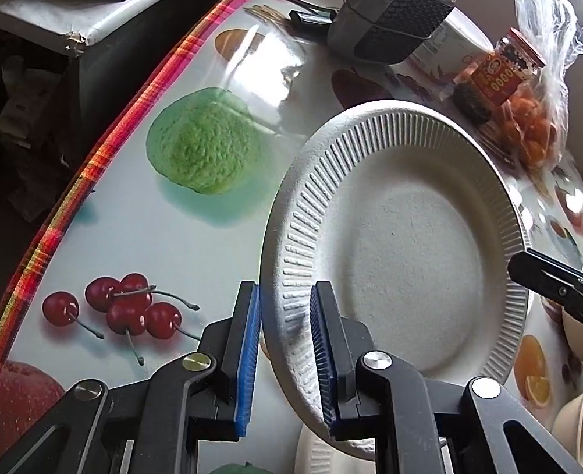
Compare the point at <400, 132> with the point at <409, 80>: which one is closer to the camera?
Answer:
The point at <400, 132>.
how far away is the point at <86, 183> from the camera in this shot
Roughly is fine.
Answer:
Approx. 175 mm.
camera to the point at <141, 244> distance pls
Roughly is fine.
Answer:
Approx. 175 mm.
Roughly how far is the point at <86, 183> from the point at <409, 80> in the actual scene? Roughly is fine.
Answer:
Approx. 374 mm.
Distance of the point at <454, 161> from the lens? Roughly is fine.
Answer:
Approx. 174 mm.
